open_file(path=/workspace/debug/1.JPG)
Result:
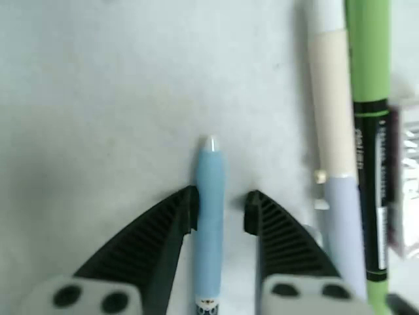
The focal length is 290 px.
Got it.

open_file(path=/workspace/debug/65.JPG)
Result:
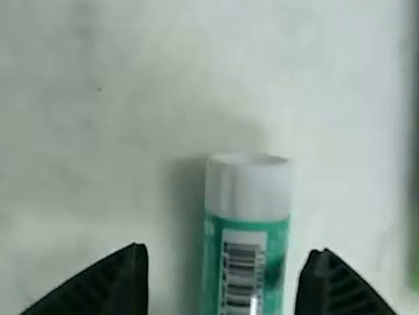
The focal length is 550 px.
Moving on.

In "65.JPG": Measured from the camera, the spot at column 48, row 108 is 133 millimetres away.
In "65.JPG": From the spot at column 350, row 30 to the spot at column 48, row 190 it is 84 millimetres.
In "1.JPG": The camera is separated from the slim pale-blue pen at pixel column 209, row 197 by 129 millimetres.
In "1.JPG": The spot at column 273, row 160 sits 129 millimetres from the camera.
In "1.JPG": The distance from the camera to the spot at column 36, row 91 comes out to 115 millimetres.
